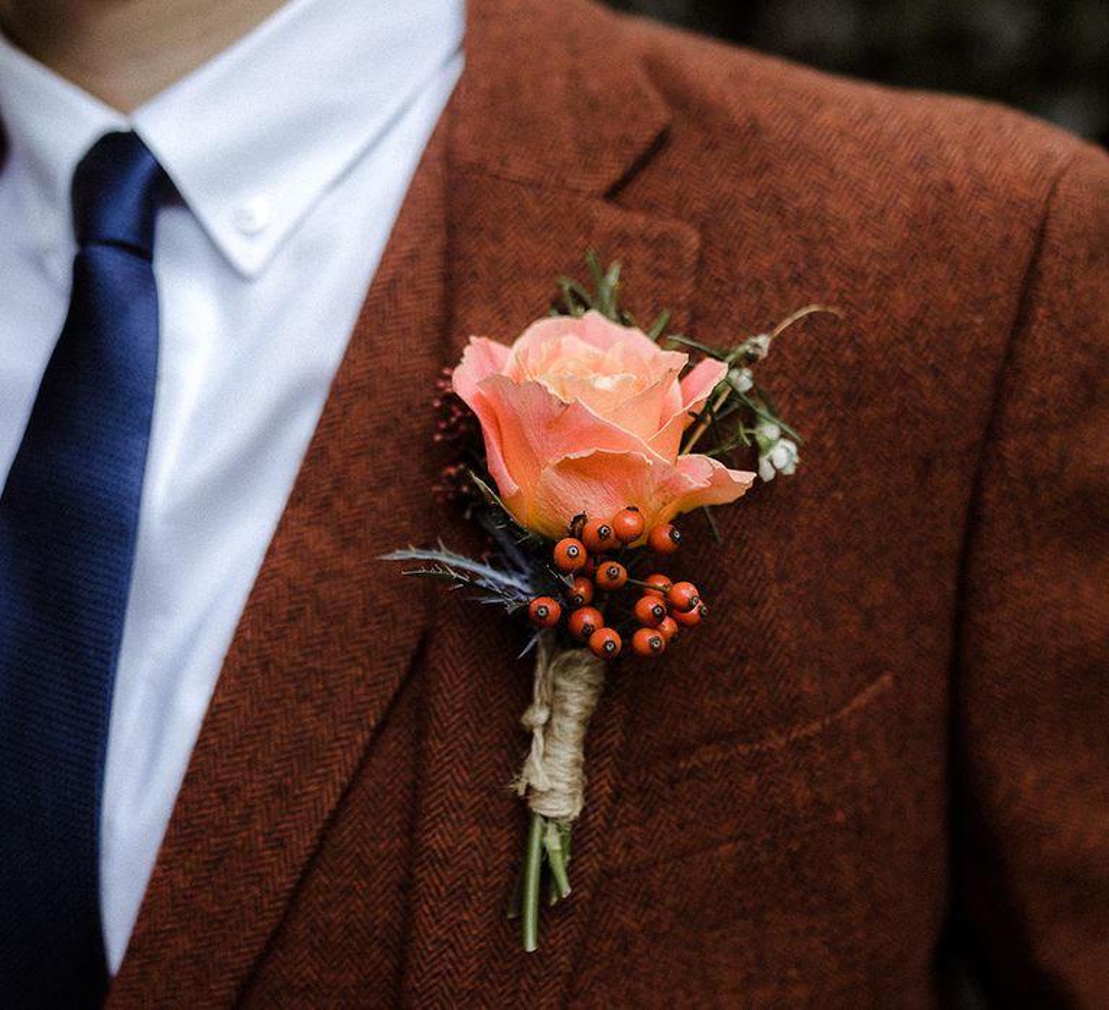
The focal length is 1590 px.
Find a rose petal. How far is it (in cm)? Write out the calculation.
Position in the image: (627, 488)
Edge pixels: (523, 502), (751, 476)
Apparent size = √((751 − 523)² + (502 − 476)²) = 229 px
True size ≈ 4.3 cm
Depth = focal length × true size ÷ apparent size = 1590 × 4.3 ÷ 229 = 29.9 cm
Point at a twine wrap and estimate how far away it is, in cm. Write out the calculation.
Position in the image: (559, 729)
Edge pixels: (549, 818), (568, 650)
Apparent size = √((568 − 549)² + (818 − 650)²) = 169 px
True size ≈ 3.5 cm
Depth = focal length × true size ÷ apparent size = 1590 × 3.5 ÷ 169 = 32.9 cm
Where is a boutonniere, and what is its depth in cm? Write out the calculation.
Position in the image: (594, 512)
Edge pixels: (524, 945), (617, 264)
Apparent size = √((617 − 524)² + (945 − 264)²) = 687 px
True size ≈ 13.5 cm
Depth = focal length × true size ÷ apparent size = 1590 × 13.5 ÷ 687 = 31.2 cm
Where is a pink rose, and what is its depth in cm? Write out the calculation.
Position in the image: (591, 424)
Edge pixels: (455, 375), (753, 479)
Apparent size = √((753 − 455)² + (479 − 375)²) = 316 px
True size ≈ 6.0 cm
Depth = focal length × true size ÷ apparent size = 1590 × 6.0 ÷ 316 = 30.2 cm
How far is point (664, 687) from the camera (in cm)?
34.8
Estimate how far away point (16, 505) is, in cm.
36.6
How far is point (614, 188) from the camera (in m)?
0.37
